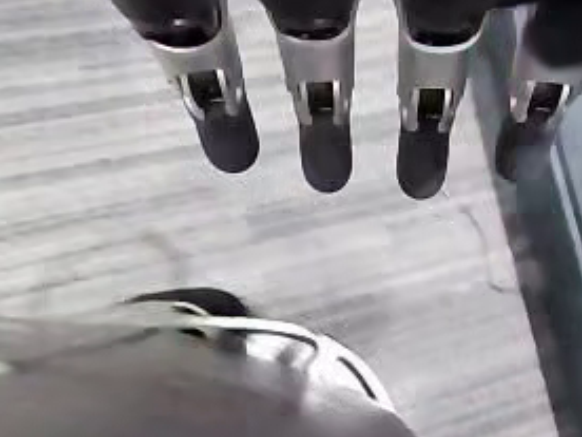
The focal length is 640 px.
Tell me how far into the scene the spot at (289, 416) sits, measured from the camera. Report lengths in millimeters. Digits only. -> 191
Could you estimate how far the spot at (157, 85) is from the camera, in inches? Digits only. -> 25.0
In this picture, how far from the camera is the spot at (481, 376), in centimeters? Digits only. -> 61.7
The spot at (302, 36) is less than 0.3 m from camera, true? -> Yes
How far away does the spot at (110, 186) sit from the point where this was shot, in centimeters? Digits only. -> 61.3
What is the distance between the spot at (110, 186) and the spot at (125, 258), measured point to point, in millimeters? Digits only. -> 64
